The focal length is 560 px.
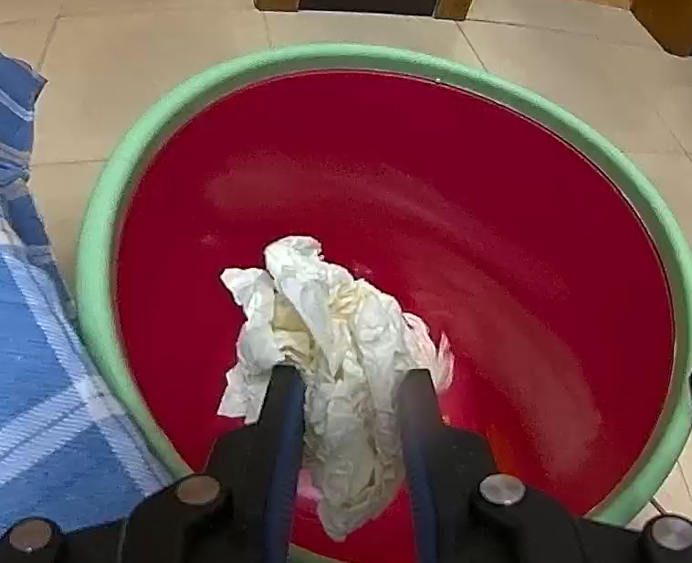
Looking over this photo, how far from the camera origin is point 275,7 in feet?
3.922

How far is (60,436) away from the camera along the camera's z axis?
0.402 ft

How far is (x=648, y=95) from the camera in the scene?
4.348ft

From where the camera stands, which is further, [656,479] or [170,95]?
[170,95]

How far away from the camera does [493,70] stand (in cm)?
121.5

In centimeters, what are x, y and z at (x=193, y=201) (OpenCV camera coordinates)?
(-6.9, -3.5, 24.3)

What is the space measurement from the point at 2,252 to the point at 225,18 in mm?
1174

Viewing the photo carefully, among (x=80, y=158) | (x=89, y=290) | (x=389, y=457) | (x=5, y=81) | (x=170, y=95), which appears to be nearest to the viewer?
(x=389, y=457)

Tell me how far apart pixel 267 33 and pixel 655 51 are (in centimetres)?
125.6

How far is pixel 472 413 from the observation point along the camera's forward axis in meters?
0.400

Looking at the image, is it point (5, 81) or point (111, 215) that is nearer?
point (111, 215)

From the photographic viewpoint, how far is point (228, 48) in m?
1.090

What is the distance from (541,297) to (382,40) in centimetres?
105.0

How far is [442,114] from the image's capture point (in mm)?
275

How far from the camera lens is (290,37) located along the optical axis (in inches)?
45.07

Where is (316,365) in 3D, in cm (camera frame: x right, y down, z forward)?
(-0.6, 1.8, 11.7)

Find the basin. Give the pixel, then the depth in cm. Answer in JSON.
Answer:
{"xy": [548, 295], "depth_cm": 30.2}

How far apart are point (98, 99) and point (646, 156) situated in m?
1.195
